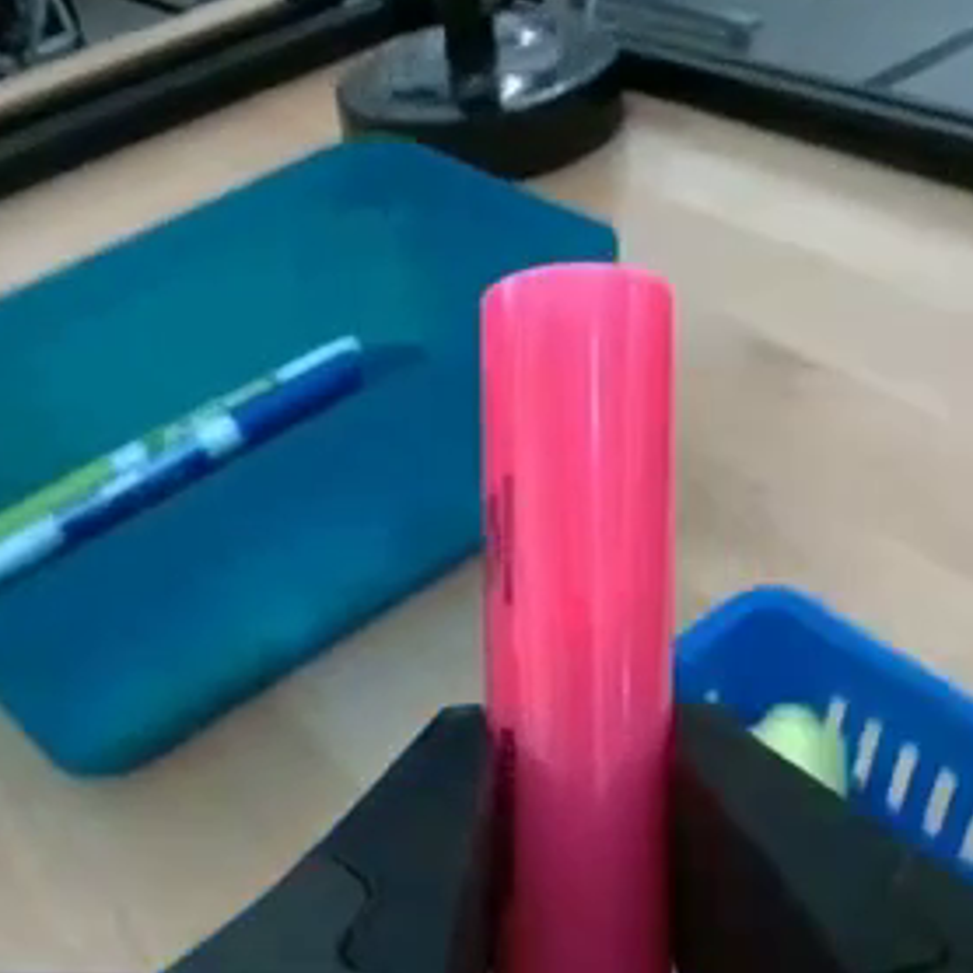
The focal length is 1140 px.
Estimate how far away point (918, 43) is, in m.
2.488
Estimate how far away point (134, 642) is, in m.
0.241
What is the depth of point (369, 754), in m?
0.256
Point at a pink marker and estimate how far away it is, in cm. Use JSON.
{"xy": [575, 586], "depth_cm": 9.9}
